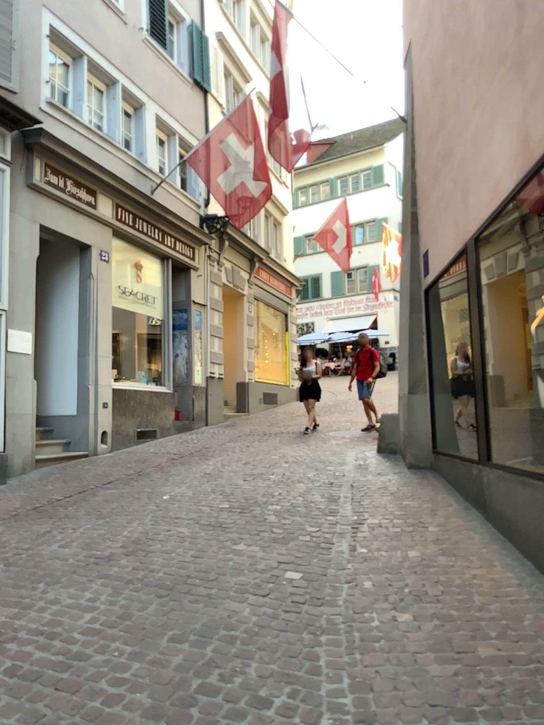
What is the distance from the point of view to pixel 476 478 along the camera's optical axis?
4836 mm

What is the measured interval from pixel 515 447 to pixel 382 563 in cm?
140

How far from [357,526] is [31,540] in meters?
2.34

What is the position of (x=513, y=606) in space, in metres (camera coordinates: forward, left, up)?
(3.10, -1.25, -1.30)

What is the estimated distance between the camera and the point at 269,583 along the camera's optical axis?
346 cm

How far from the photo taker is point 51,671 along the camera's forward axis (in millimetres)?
2461

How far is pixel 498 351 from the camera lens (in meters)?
4.70

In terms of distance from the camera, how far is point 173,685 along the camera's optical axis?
2.41 meters

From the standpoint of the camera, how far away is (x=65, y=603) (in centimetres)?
312

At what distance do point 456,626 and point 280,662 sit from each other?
0.91 m

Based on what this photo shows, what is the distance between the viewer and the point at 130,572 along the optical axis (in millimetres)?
3580

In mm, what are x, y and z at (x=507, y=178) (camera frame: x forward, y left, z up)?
(3977, -1567, 1169)

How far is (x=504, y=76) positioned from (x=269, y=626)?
143 inches

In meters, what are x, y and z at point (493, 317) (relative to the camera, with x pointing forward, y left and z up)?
(4.71, -1.74, 0.29)

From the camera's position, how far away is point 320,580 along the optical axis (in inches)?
138

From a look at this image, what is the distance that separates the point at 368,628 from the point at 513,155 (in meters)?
3.04

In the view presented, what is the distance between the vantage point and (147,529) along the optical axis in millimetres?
4434
